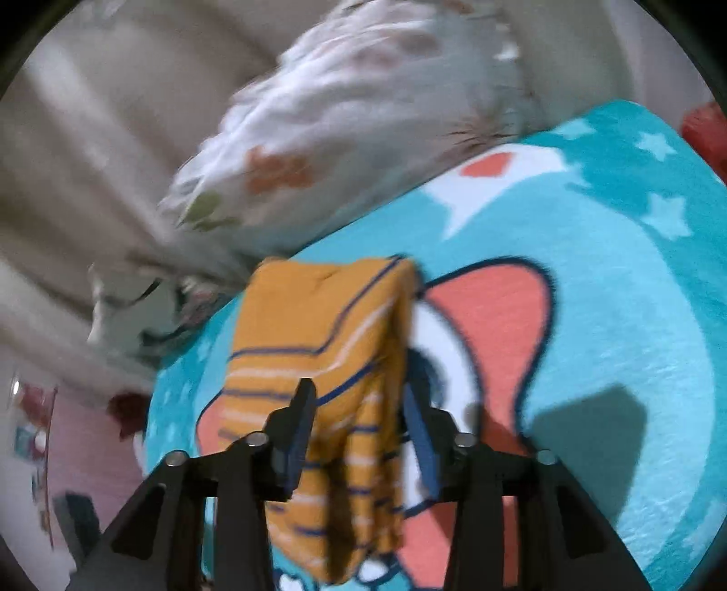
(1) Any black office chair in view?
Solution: no
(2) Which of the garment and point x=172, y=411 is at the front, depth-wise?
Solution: the garment
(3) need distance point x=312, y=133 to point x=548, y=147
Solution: around 25.0 centimeters
